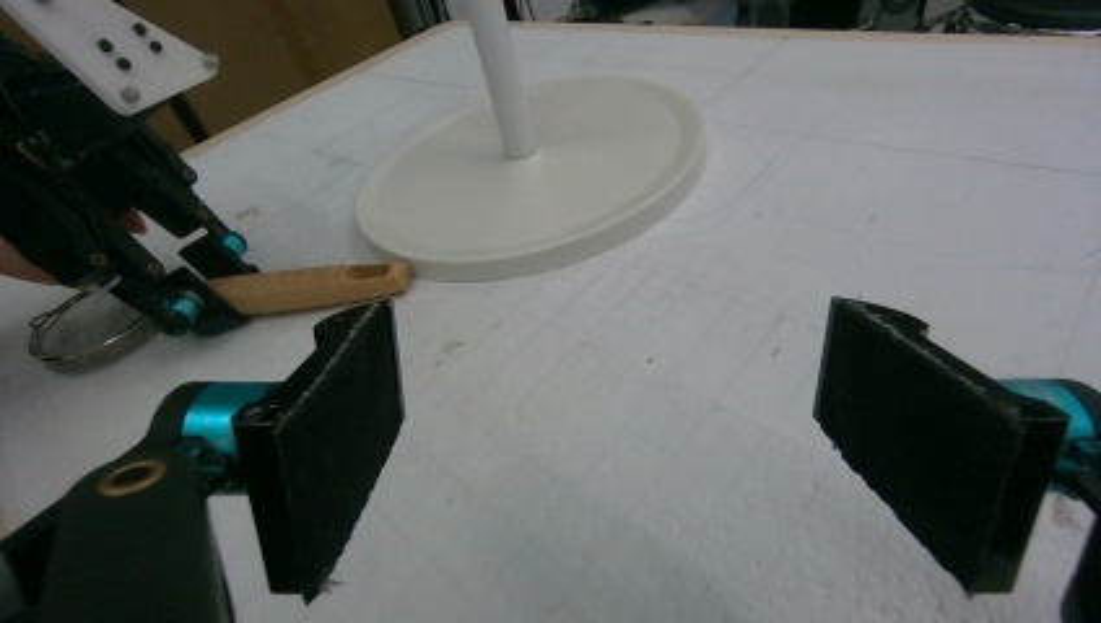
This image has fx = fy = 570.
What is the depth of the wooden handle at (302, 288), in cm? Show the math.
True size ≈ 9.5 cm
Edges: (221, 298), (409, 277)
Size in pixels = √((409 - 221)² + (298 - 277)²) = 189 px
Depth = focal length · true size / size in pixels = 570 · 9.5 / 189 = 28.7 cm
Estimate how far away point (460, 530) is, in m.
0.172
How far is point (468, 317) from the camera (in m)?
0.248
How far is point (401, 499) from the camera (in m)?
0.186
